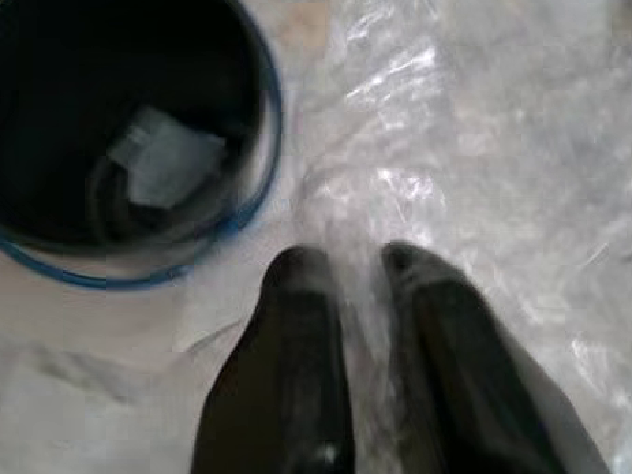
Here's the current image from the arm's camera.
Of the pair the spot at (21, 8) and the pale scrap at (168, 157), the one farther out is the pale scrap at (168, 157).
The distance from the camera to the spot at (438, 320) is 7 centimetres.
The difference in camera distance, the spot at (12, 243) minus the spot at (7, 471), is -20 centimetres.
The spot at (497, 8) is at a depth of 85 centimetres.
